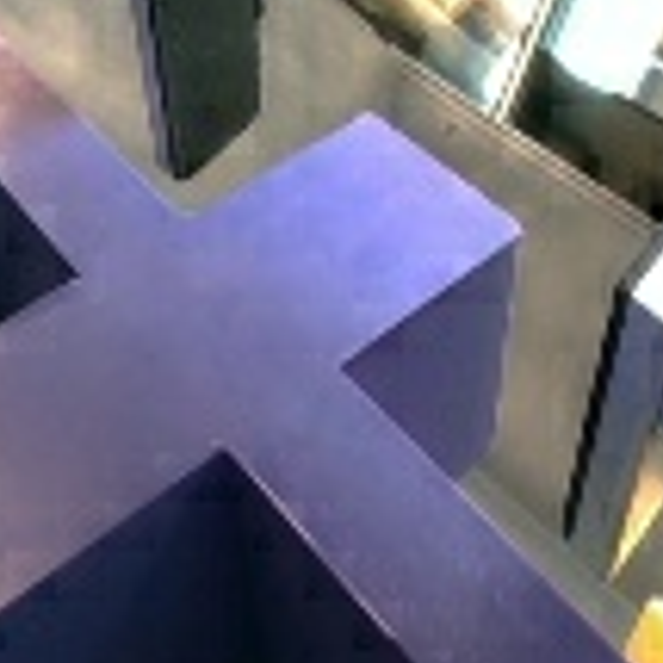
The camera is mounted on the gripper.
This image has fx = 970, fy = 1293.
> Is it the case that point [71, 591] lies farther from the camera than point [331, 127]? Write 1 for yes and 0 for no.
0
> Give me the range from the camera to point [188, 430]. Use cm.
10.5 cm
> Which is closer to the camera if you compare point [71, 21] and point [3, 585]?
Point [3, 585]
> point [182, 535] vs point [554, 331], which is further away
Point [554, 331]
